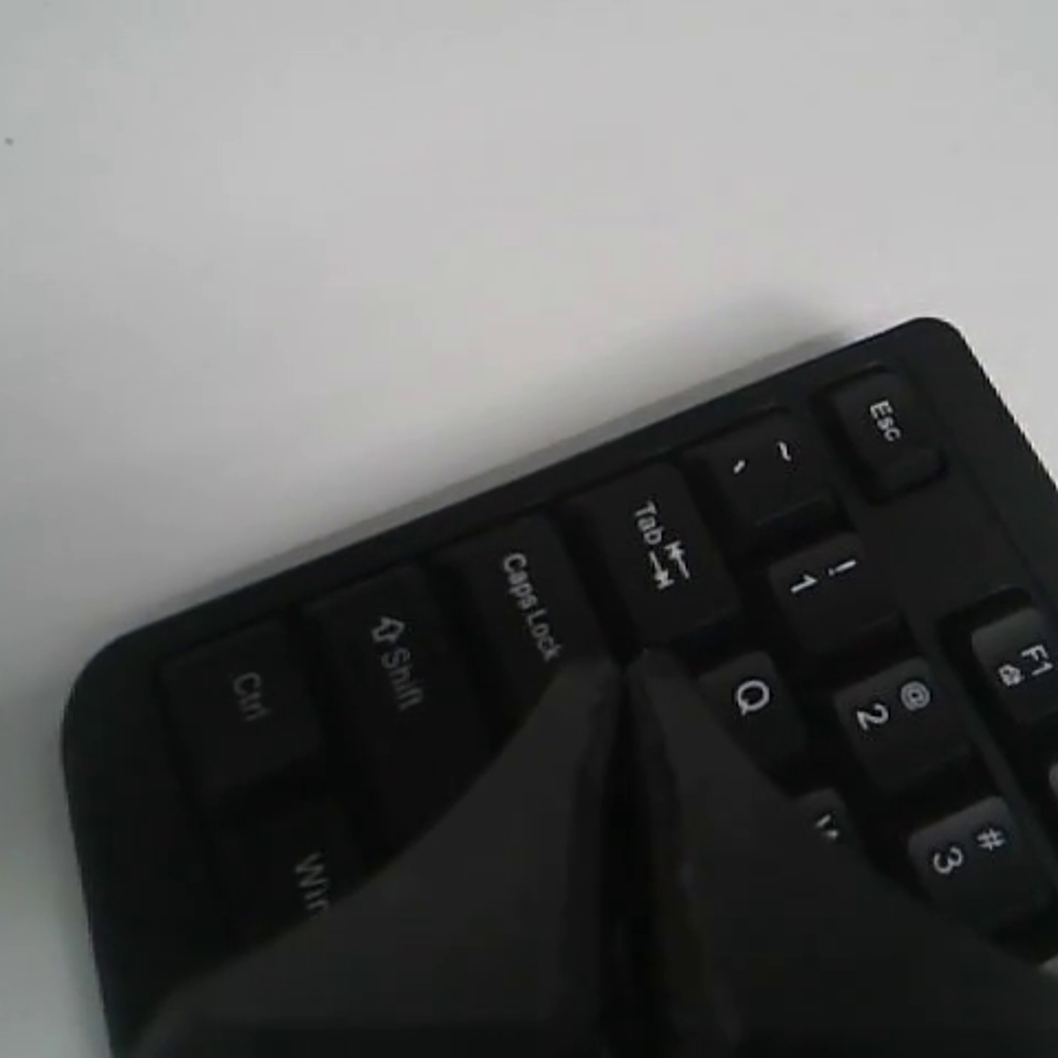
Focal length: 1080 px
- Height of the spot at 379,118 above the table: 0.0cm.
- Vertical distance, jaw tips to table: 3.7cm.
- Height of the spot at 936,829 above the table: 2.2cm.
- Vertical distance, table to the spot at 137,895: 1.5cm.
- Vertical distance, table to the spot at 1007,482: 1.9cm.
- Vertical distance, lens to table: 16.1cm.
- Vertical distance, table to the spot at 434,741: 2.0cm.
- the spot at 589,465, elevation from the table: 1.7cm.
